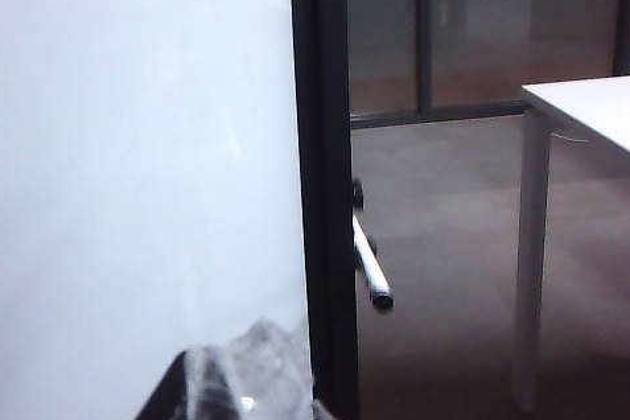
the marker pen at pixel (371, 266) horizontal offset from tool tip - 9.3 cm right.
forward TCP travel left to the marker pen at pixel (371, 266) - 27.5 cm.
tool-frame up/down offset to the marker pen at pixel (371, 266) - 24.9 cm down.
